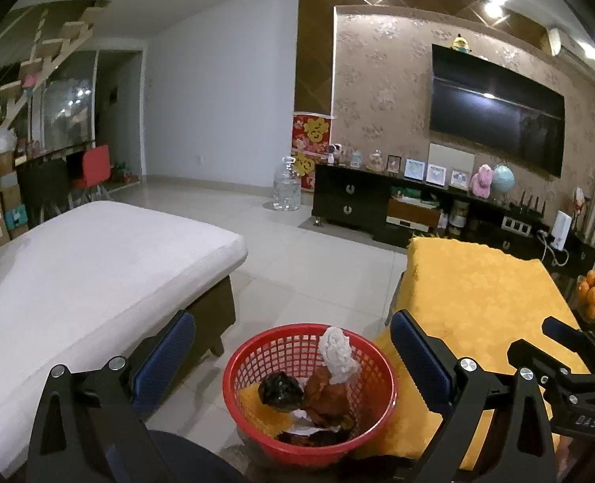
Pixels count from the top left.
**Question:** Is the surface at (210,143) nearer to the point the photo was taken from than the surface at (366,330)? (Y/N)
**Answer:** N

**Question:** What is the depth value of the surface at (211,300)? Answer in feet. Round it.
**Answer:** 2 feet

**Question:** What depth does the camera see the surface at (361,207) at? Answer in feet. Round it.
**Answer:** 5 feet

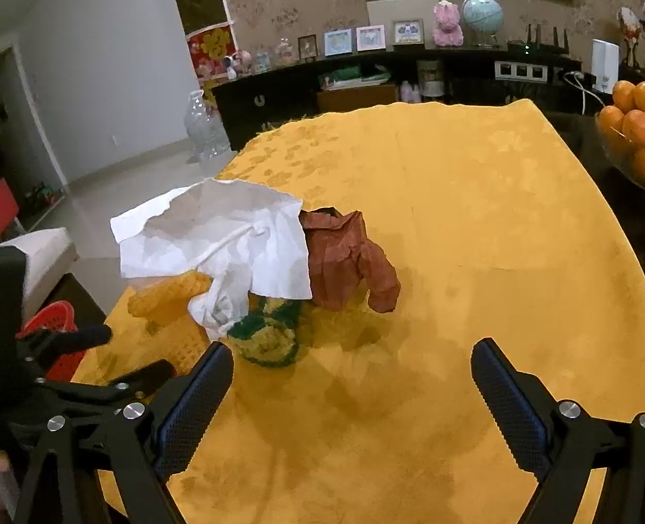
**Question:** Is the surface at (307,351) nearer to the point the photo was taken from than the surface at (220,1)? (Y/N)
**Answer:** Y

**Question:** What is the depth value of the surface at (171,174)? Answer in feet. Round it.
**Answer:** 6 feet

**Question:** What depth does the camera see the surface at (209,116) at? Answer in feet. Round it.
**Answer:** 6 feet

